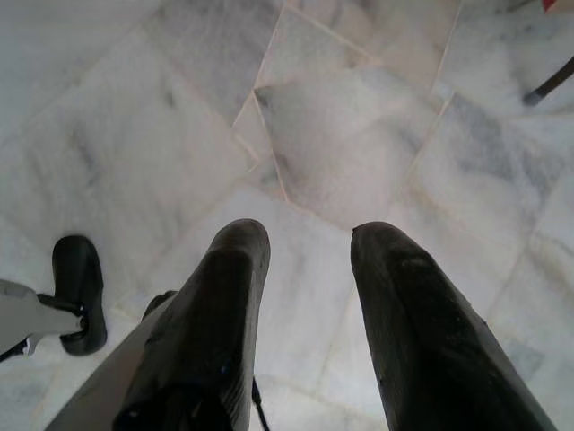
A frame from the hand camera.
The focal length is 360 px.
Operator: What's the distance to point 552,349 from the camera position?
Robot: About 70.6cm.
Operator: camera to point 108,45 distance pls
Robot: About 62.0cm.
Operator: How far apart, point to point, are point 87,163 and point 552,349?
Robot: About 94.3cm.
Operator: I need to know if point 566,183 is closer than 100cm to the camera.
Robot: Yes.
